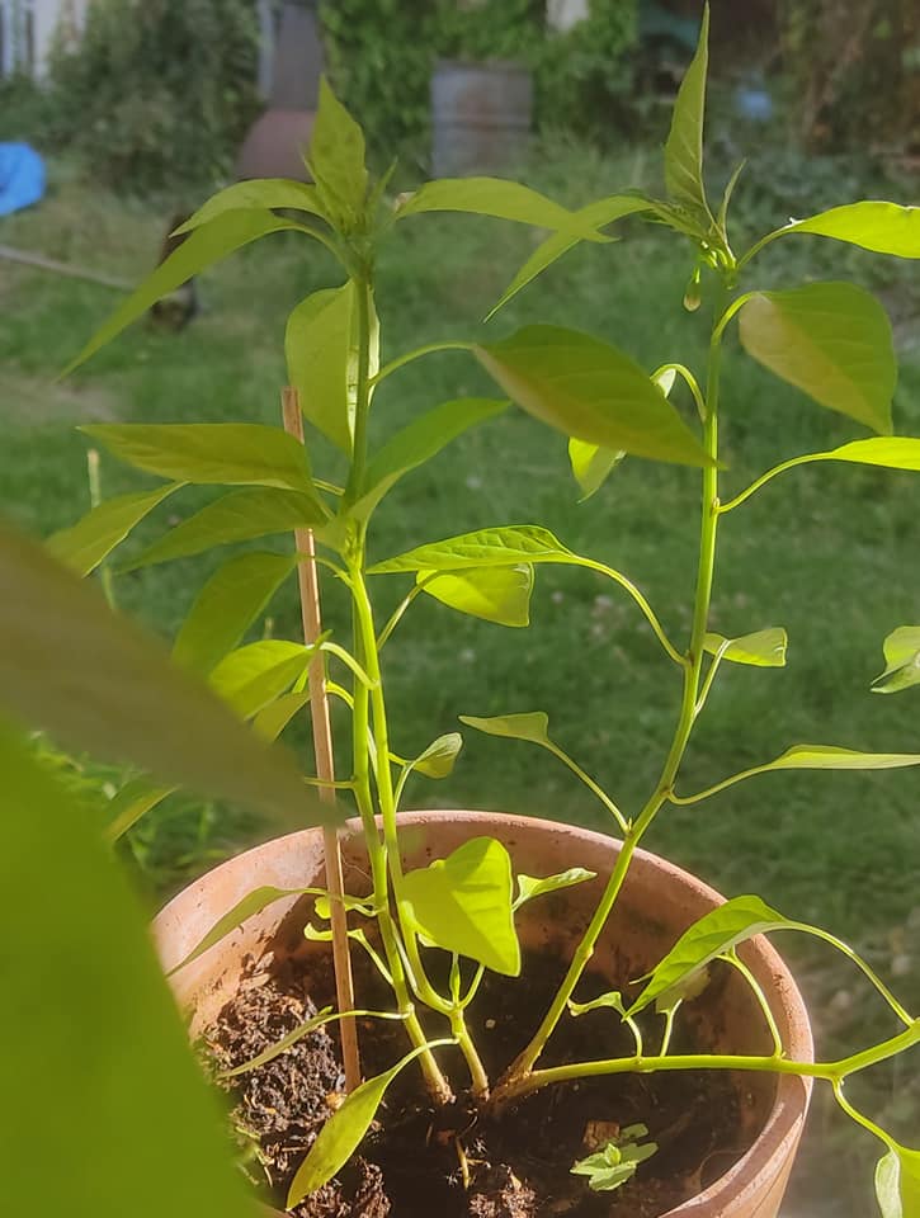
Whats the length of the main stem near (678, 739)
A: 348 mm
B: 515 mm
A
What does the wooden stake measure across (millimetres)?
7 mm
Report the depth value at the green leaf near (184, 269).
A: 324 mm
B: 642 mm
B
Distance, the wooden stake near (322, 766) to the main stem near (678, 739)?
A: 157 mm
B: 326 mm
A
